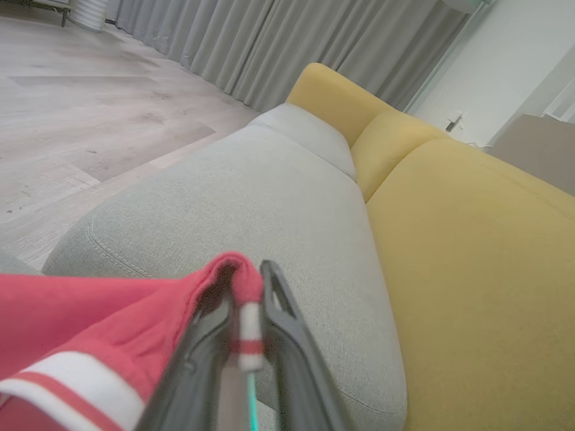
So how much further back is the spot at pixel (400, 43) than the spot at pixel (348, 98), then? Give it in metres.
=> Something like 0.66 meters.
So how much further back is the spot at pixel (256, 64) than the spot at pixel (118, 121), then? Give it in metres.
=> Something like 1.81 meters.
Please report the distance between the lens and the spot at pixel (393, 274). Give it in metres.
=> I'd estimate 0.79 meters.
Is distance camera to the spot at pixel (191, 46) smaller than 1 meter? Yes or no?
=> No.
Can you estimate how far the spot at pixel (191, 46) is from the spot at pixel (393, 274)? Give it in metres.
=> About 3.33 meters, straight-line.
